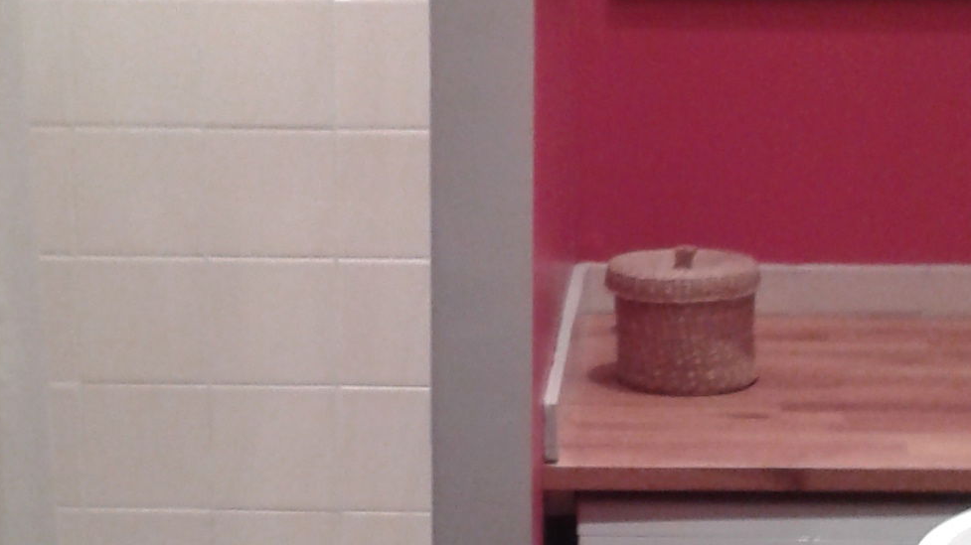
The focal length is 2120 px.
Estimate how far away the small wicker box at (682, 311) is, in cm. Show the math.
Edge pixels: (605, 281), (759, 281)
Physical span ≈ 16.4 cm
Apparent span = 759 − 605 = 154 px
Distance from the camera = focal length × physical span ÷ apparent span = 2120 × 16.4 ÷ 154 = 225.8 cm
